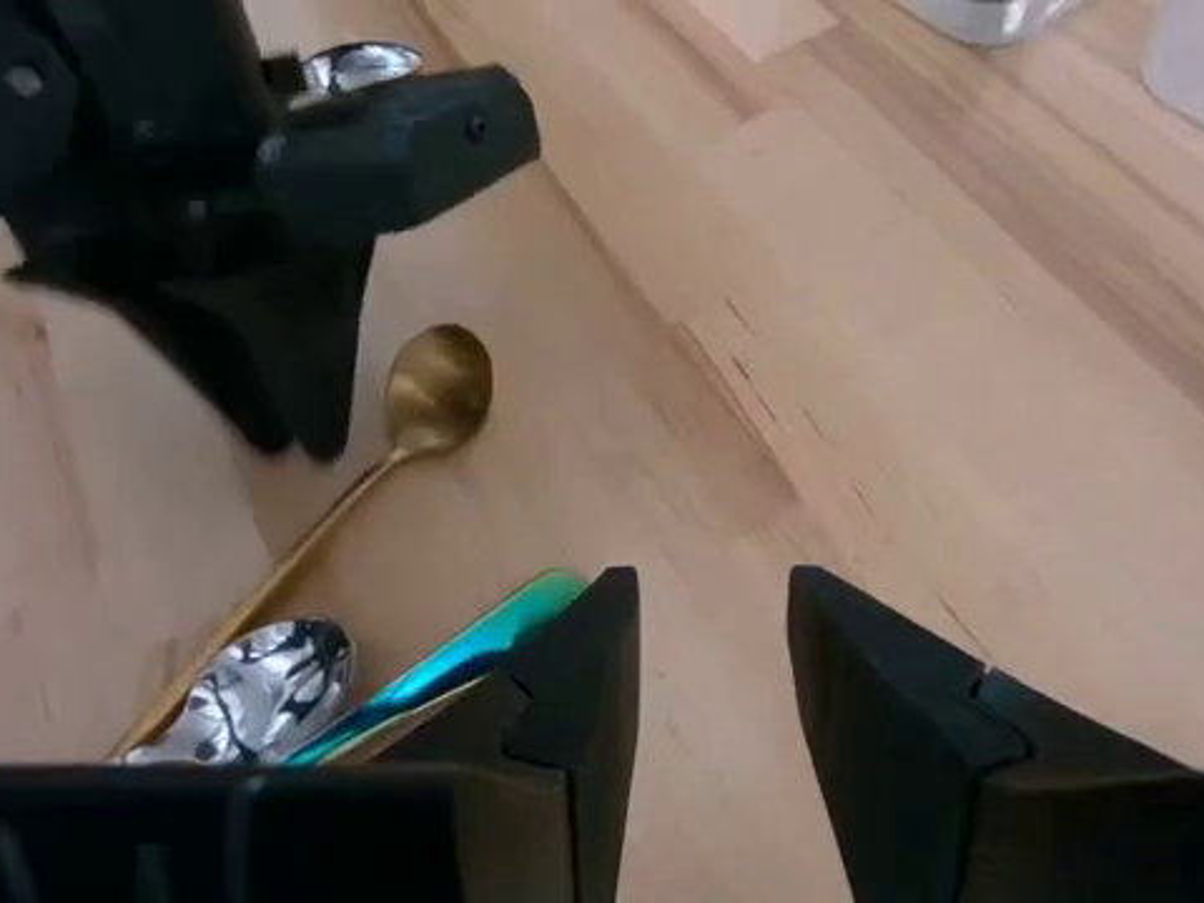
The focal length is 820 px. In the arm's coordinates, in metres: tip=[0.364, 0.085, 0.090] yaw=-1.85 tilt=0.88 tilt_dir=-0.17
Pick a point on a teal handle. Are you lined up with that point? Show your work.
Teal handle: at (467, 648)
Spot straight below the gripper: (745, 739)
Gap right in the picture: about -0.069 m
Gap up in the picture: about 0.022 m
Picture right, in the arm's axes = (cos(yaw), sin(yaw)) = (cos(-1.85), sin(-1.85)) = (-0.276, -0.961)
Picture up, in the arm's axes = (-sin(yaw), cos(yaw)) = (0.961, -0.276)
Move = gap right * picture right + gap up * picture up = -0.069 * (-0.276, -0.961) + 0.022 * (0.961, -0.276) = (0.040, 0.060) m
Target = tip + move = (0.364, 0.085) + (0.040, 0.060) = (0.404, 0.145) m
Distance to move = sqrt(0.040^2 + 0.060^2) = 0.072 m
Lined up (within 0.02 m)? 0.072 >= 0.02, so no
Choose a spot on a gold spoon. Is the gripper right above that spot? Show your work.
Gold spoon: at (435, 392)
Spot straight below the gripper: (745, 739)
Gap right in the picture: about -0.085 m
Gap up in the picture: about 0.097 m
Picture right, in the arm's axes = (cos(yaw), sin(yaw)) = (cos(-1.85), sin(-1.85)) = (-0.276, -0.961)
Picture up, in the arm's axes = (-sin(yaw), cos(yaw)) = (0.961, -0.276)
Move = gap right * picture right + gap up * picture up = -0.085 * (-0.276, -0.961) + 0.097 * (0.961, -0.276) = (0.117, 0.055) m
Target = tip + move = (0.364, 0.085) + (0.117, 0.055) = (0.481, 0.140) m
Distance to move = sqrt(0.117^2 + 0.055^2) = 0.129 m
Lined up (within 0.02 m)? 0.129 >= 0.02, so no
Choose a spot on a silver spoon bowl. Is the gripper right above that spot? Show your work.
Silver spoon bowl: at (254, 691)
Spot straight below the gripper: (745, 739)
Gap right in the picture: about -0.120 m
Gap up in the picture: about 0.010 m
Picture right, in the arm's axes = (cos(yaw), sin(yaw)) = (cos(-1.85), sin(-1.85)) = (-0.276, -0.961)
Picture up, in the arm's axes = (-sin(yaw), cos(yaw)) = (0.961, -0.276)
Move = gap right * picture right + gap up * picture up = -0.120 * (-0.276, -0.961) + 0.010 * (0.961, -0.276) = (0.043, 0.113) m
Target = tip + move = (0.364, 0.085) + (0.043, 0.113) = (0.407, 0.198) m
Distance to move = sqrt(0.043^2 + 0.113^2) = 0.121 m
Lined up (within 0.02 m)? 0.121 >= 0.02, so no
